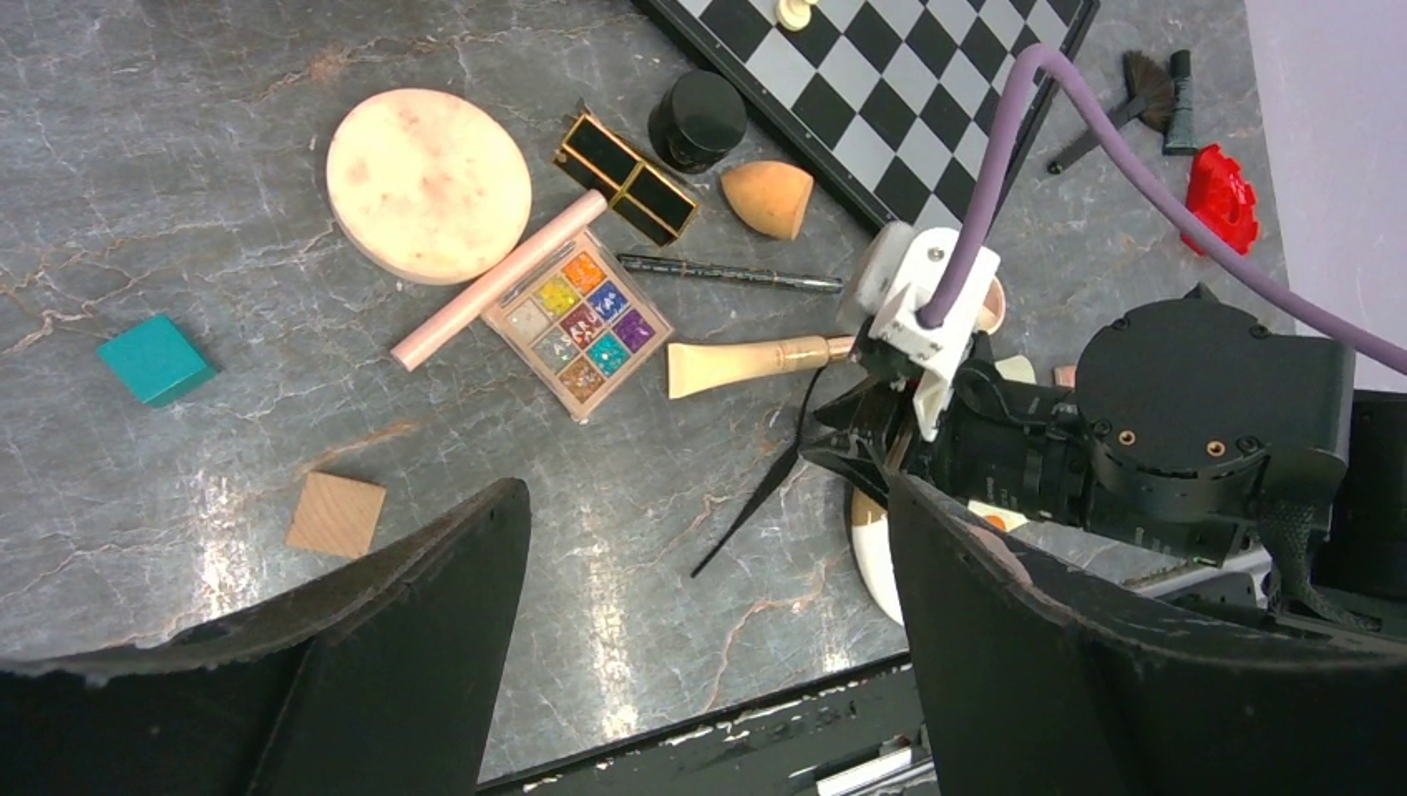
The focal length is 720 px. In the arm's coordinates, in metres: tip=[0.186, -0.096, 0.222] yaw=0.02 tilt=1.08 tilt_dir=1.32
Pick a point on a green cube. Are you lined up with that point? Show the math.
Green cube: pixel (148, 355)
Where the gripper would land, going straight down: (508, 494)
Gap right in the image: about -0.139 m
Gap up in the image: about 0.052 m
Image right, in the arm's axes = (cos(yaw), sin(yaw)) = (cos(0.02), sin(0.02)) = (1.000, 0.020)
Image up, in the arm's axes = (-sin(yaw), cos(yaw)) = (-0.020, 1.000)
Move = gap right * image right + gap up * image up = -0.139 * (1.000, 0.020) + 0.052 * (-0.020, 1.000) = (-0.140, 0.049) m
Goal = tip + move = (0.186, -0.096) + (-0.140, 0.049) = (0.046, -0.047) m
Distance to move = sqrt((-0.140)^2 + 0.049^2) = 0.148 m
Lined up (within 0.02 m)? 0.148 >= 0.02, so no
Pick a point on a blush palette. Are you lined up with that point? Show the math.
Blush palette: pixel (578, 322)
Where the gripper would land, going straight down: (508, 494)
Gap right in the image: about 0.030 m
Gap up in the image: about 0.085 m
Image right, in the arm's axes = (cos(yaw), sin(yaw)) = (cos(0.02), sin(0.02)) = (1.000, 0.020)
Image up, in the arm's axes = (-sin(yaw), cos(yaw)) = (-0.020, 1.000)
Move = gap right * image right + gap up * image up = 0.030 * (1.000, 0.020) + 0.085 * (-0.020, 1.000) = (0.028, 0.086) m
Goal = tip + move = (0.186, -0.096) + (0.028, 0.086) = (0.214, -0.010) m
Distance to move = sqrt(0.028^2 + 0.086^2) = 0.090 m
Lined up (within 0.02 m)? 0.090 >= 0.02, so no
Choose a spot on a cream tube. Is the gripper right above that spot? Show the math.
Cream tube: pixel (705, 365)
Where the gripper would land, going straight down: (508, 494)
Gap right in the image: about 0.098 m
Gap up in the image: about 0.067 m
Image right, in the arm's axes = (cos(yaw), sin(yaw)) = (cos(0.02), sin(0.02)) = (1.000, 0.020)
Image up, in the arm's axes = (-sin(yaw), cos(yaw)) = (-0.020, 1.000)
Move = gap right * image right + gap up * image up = 0.098 * (1.000, 0.020) + 0.067 * (-0.020, 1.000) = (0.097, 0.069) m
Goal = tip + move = (0.186, -0.096) + (0.097, 0.069) = (0.283, -0.027) m
Distance to move = sqrt(0.097^2 + 0.069^2) = 0.119 m
Lined up (within 0.02 m)? 0.119 >= 0.02, so no
